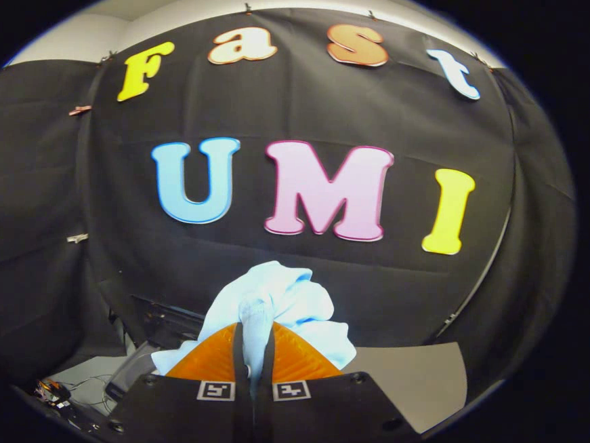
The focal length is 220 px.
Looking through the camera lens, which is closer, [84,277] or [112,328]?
[84,277]

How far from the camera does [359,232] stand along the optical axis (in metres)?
0.62

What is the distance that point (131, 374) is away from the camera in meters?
0.31

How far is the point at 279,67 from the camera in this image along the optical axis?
0.52 meters

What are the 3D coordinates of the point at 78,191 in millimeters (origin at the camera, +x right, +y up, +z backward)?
(-945, 175, -622)

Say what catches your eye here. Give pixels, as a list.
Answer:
- pale blue-white garment [280,298]
- grey tabletop [415,382]

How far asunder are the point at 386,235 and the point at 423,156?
29.3 centimetres

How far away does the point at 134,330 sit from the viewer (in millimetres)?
806

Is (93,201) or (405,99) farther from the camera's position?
(93,201)

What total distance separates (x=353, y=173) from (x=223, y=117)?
42.2cm

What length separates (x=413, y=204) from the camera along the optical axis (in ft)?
1.92

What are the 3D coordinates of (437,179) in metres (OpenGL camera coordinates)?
(0.436, 0.147, -0.560)

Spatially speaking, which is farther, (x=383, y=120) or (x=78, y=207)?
(x=78, y=207)

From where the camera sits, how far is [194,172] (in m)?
0.62

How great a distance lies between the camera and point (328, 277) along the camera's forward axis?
2.172 ft

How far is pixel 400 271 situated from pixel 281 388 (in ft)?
2.21

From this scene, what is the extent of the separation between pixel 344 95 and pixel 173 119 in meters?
0.54

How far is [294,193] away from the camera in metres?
0.62
